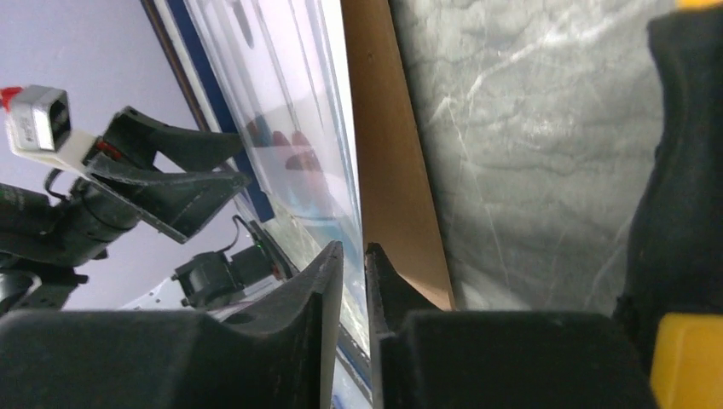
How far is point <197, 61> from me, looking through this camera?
It's 0.386 metres away.

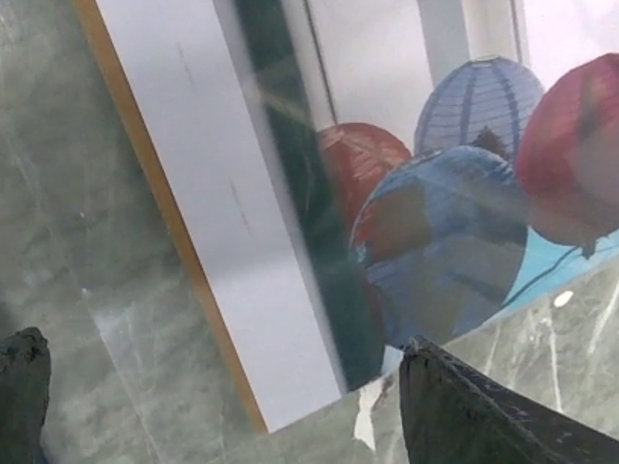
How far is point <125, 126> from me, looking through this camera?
It's 0.164 metres away.

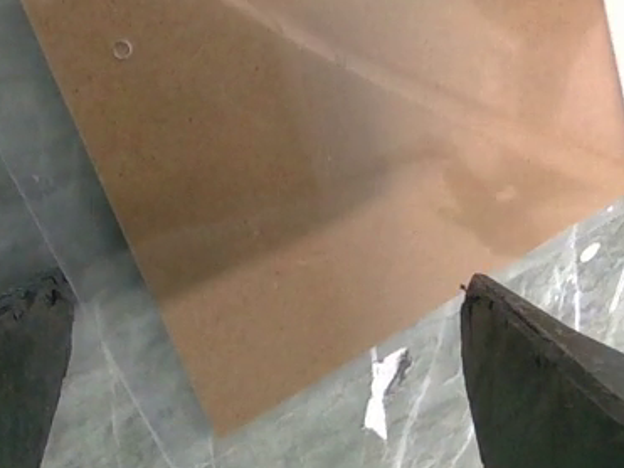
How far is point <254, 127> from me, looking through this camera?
It's 0.157 metres away.

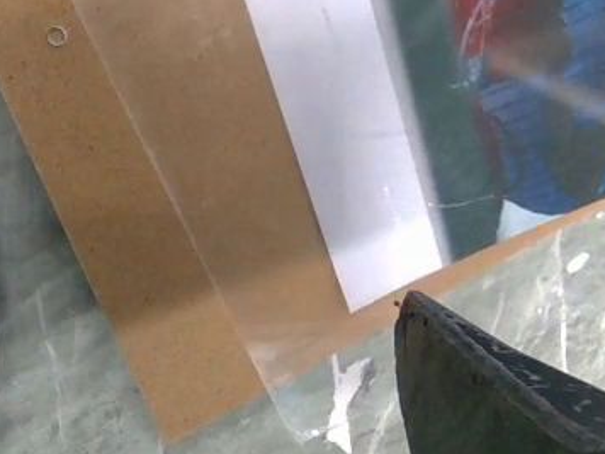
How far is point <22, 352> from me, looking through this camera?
It's 0.155 metres away.

